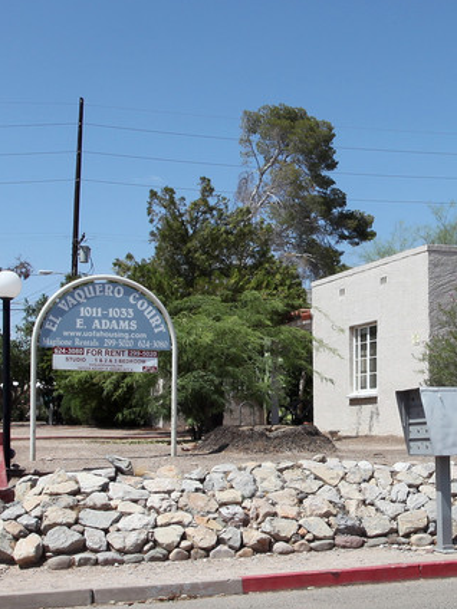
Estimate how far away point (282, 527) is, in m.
10.91
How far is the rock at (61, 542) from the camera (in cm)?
1016.4
